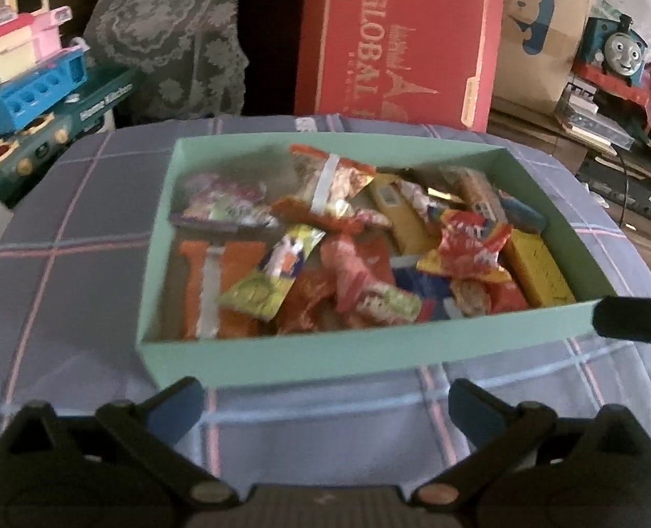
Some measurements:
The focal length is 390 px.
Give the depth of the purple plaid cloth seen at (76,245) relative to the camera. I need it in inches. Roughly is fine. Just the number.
12
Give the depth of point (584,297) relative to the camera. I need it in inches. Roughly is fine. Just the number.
12
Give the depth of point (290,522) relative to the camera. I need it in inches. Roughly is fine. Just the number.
2
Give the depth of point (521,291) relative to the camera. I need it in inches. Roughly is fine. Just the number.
12
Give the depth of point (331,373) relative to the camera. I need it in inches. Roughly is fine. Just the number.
10
